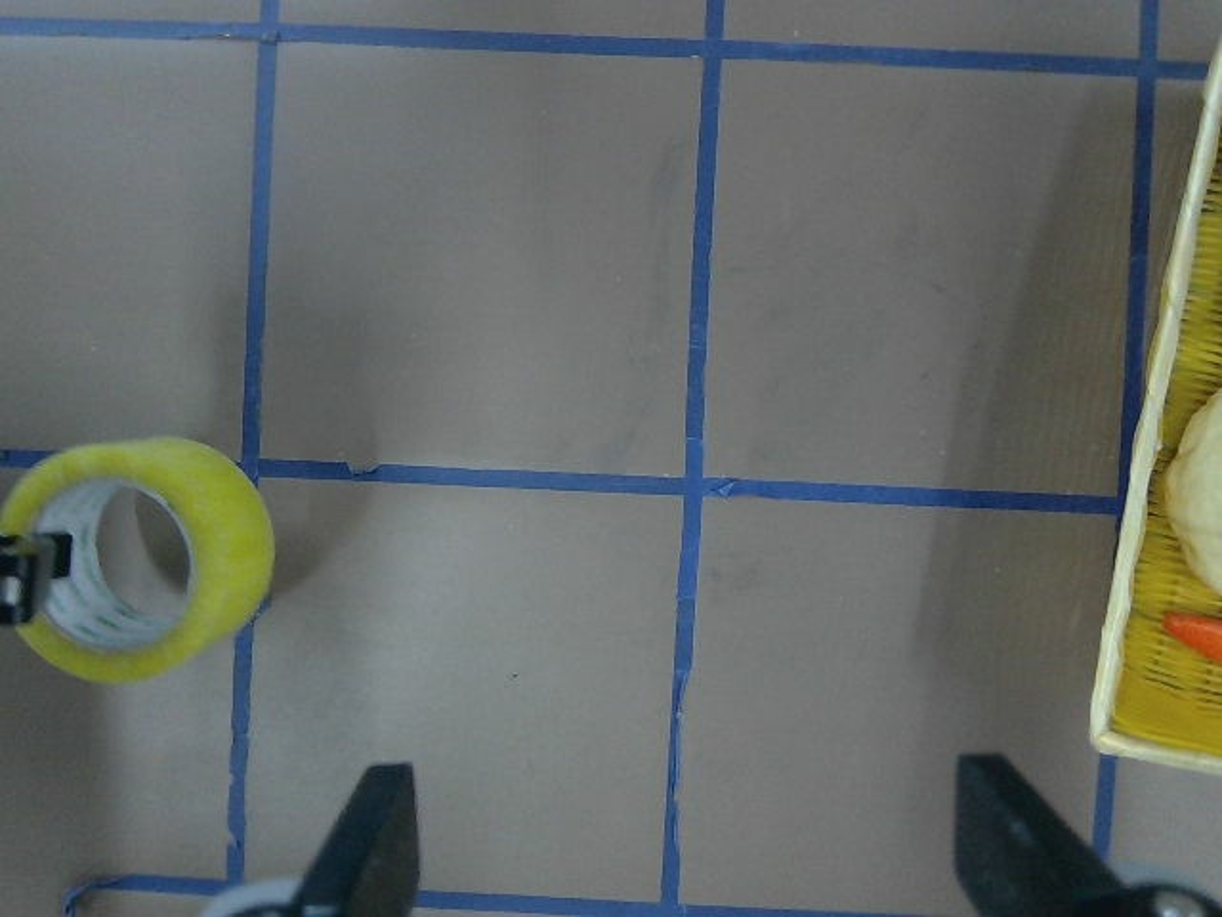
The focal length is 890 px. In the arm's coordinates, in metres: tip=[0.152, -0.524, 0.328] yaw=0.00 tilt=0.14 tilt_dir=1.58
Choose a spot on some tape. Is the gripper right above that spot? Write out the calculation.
Tape: pixel (90, 635)
Spot straight below the gripper: (643, 587)
Error right in the picture ≈ -0.262 m
Error up in the picture ≈ -0.010 m
Picture right, in the arm's axes = (cos(yaw), sin(yaw)) = (cos(0.00), sin(0.00)) = (1.000, 0.000)
Picture up, in the arm's axes = (-sin(yaw), cos(yaw)) = (0.000, 1.000)
Move = error right × picture right + error up × picture up = -0.262 × (1.000, 0.000) + (-0.010) × (0.000, 1.000) = (-0.262, -0.010) m
Goal = tip + move = (0.152, -0.524) + (-0.262, -0.010) = (-0.110, -0.534) m
Length of the move = √((-0.262)² + (-0.010)²) = 0.262 m
Lined up (within 0.02 m)? 0.262 ≥ 0.02, so no
